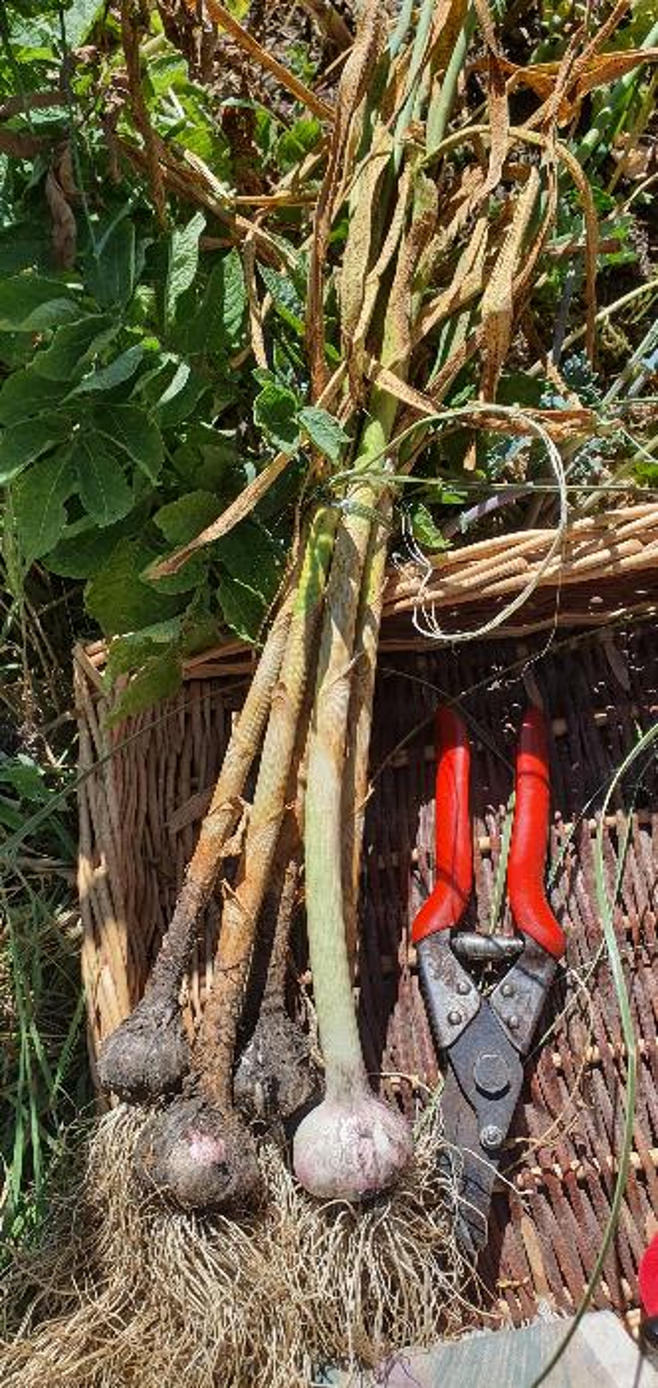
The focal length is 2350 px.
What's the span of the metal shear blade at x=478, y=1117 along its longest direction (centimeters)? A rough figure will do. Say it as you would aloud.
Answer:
Ten centimetres.
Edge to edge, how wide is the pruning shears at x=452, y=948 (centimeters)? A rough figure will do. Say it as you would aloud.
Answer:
Five centimetres.
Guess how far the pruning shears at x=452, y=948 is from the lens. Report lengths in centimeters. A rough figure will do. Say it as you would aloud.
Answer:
Ninety-one centimetres.
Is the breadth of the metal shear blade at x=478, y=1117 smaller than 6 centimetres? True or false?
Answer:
True.
